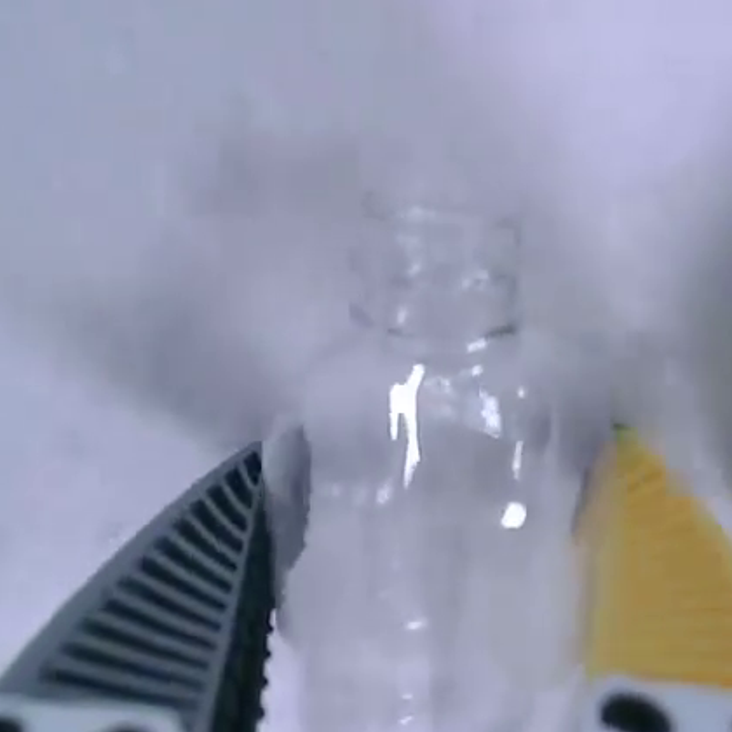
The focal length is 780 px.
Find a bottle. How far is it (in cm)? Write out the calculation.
Position in the image: (431, 415)
Edge pixels: (265, 473), (582, 473)
Span in the image = 582 - 265 = 317 px
Physical span: about 5.0 cm
Distance from the camera = focal length * physical span / span in the image = 780 * 5.0 / 317 = 12.3 cm
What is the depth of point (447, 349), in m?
0.118
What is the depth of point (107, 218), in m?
0.108
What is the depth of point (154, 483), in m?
0.129
